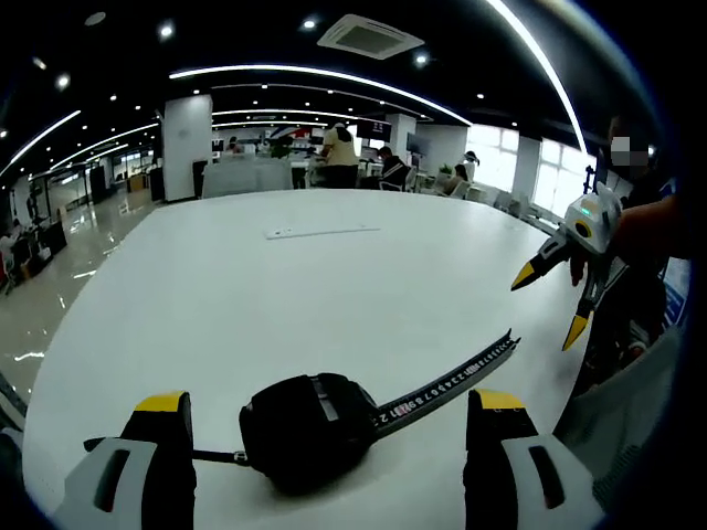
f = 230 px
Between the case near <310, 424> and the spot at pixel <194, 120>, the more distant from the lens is the spot at pixel <194, 120>.
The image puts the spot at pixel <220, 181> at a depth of 1.02 m.
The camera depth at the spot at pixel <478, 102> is 3.44 m.
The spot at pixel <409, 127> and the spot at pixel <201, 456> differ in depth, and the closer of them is the spot at pixel <201, 456>.
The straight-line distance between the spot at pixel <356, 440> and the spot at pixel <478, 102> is 6.11 m.
